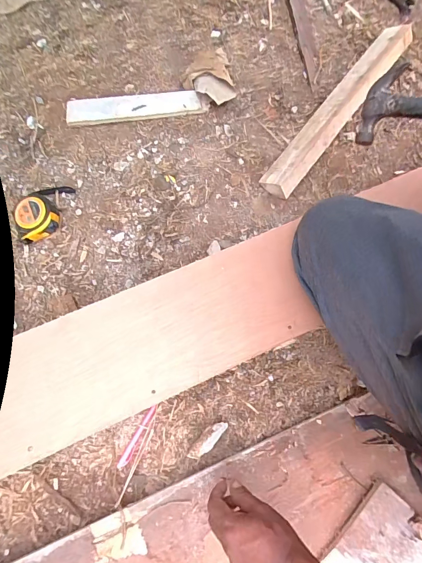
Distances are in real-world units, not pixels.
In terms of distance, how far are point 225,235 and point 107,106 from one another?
1.320 feet

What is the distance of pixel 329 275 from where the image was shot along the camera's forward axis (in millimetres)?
444

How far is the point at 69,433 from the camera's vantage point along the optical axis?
507mm

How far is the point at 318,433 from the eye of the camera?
0.577 metres

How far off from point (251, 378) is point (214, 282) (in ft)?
0.604

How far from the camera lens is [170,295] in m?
0.573

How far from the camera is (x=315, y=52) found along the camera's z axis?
844mm

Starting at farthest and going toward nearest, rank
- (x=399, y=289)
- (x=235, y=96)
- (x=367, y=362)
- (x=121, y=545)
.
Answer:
(x=235, y=96)
(x=121, y=545)
(x=367, y=362)
(x=399, y=289)

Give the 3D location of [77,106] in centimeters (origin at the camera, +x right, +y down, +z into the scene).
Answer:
(-29.6, -39.0, 77.8)

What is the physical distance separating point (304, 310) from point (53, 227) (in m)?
0.500

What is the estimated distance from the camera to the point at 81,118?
0.778 meters

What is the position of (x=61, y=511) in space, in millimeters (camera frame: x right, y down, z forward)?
(-239, 367, 559)

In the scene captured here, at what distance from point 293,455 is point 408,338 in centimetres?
31.3

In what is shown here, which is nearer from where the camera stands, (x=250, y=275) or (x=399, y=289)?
(x=399, y=289)

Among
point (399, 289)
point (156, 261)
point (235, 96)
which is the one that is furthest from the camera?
point (235, 96)

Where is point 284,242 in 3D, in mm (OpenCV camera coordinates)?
(124, -65, 592)

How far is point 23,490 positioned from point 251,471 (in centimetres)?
36.9

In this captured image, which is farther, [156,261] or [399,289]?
[156,261]

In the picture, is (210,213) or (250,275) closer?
(250,275)

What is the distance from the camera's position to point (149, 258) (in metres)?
0.678

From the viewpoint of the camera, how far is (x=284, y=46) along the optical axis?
857 mm

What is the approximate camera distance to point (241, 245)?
600mm

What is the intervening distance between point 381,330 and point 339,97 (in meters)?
0.578
